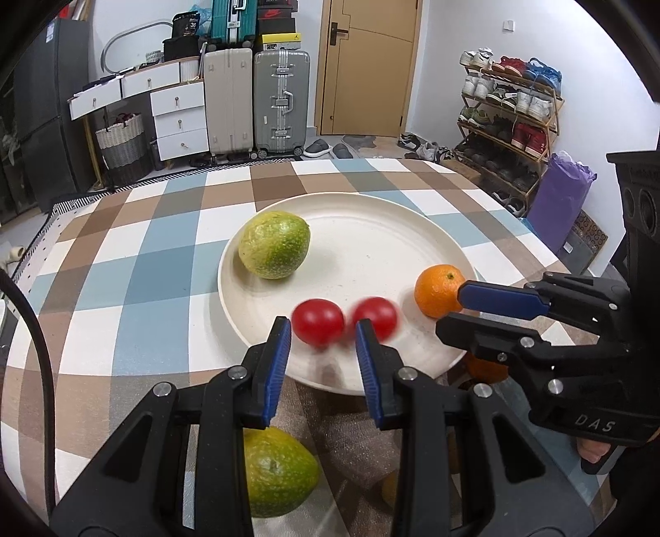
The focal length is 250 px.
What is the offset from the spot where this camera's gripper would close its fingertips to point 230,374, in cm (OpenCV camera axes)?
(-3.1, 0.4, -5.5)

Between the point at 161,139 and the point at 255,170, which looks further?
the point at 161,139

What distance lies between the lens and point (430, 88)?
6.614 ft

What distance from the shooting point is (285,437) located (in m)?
0.098

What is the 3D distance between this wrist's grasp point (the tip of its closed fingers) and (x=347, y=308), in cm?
7.5

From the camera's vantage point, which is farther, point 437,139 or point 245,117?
point 437,139

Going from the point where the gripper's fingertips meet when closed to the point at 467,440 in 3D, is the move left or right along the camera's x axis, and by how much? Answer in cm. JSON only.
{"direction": "right", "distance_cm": 4.4}

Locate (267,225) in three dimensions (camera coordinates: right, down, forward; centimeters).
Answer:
(-4.1, -2.6, 18.7)

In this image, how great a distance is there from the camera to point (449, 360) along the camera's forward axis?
144 mm

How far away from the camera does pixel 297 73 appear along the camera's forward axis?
4.637 ft

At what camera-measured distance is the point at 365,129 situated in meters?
2.444

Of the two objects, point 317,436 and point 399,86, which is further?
point 399,86

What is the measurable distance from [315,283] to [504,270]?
235mm

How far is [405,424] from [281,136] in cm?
194.2

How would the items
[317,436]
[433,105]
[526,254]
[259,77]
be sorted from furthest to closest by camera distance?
[433,105] > [259,77] > [526,254] > [317,436]

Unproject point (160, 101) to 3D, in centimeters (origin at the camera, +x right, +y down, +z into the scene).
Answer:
(-116.1, -112.2, 127.1)

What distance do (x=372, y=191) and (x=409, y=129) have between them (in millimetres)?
2726

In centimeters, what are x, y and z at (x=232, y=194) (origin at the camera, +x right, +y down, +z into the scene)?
(-12.9, -9.2, 33.7)

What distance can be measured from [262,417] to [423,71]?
9.987 feet

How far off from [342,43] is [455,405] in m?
2.655

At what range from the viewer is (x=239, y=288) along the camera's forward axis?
0.195 m

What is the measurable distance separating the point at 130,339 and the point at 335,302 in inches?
7.21

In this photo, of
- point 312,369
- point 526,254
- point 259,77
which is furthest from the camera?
point 259,77

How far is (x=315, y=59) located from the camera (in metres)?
1.803

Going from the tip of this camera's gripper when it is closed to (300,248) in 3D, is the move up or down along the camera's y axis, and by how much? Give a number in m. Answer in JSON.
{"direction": "up", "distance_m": 0.043}

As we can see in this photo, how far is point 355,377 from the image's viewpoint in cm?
15.7

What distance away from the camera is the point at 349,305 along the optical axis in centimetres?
20.6
